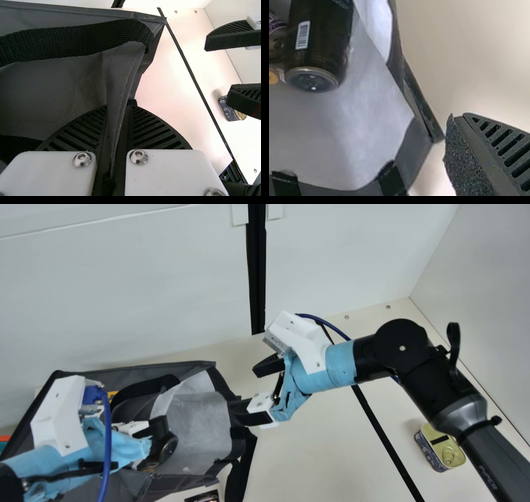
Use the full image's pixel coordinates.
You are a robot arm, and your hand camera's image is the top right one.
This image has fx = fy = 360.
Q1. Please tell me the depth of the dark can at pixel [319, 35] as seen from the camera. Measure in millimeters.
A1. 376 millimeters.

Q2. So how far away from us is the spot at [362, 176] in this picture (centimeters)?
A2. Its depth is about 35.4 centimeters.

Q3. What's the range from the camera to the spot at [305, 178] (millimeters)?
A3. Estimated at 318 millimeters.

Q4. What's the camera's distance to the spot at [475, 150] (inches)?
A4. The depth is 3.8 inches.

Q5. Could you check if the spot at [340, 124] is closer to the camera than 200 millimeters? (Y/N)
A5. N

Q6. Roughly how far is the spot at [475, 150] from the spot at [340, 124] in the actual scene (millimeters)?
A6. That's roughly 308 millimeters.

